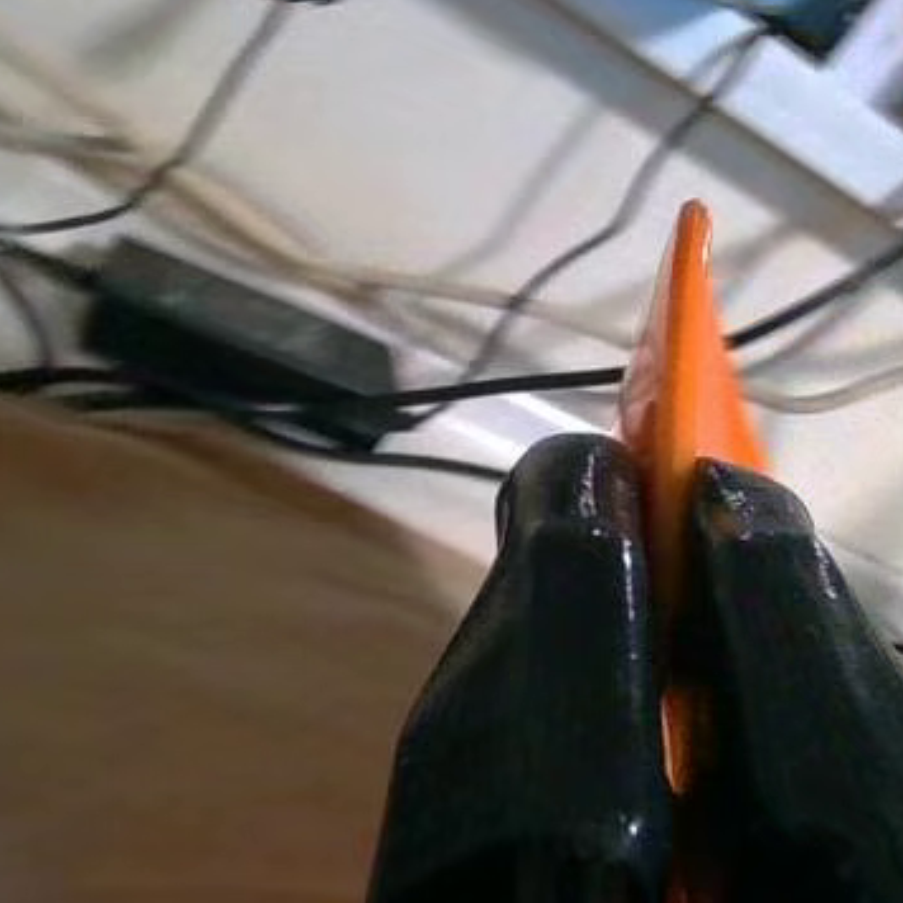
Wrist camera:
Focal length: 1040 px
depth of the black power adapter at (181,325)
0.411m.
What is the true length of the black power adapter at (181,325), not its size in pixels?
0.132m.
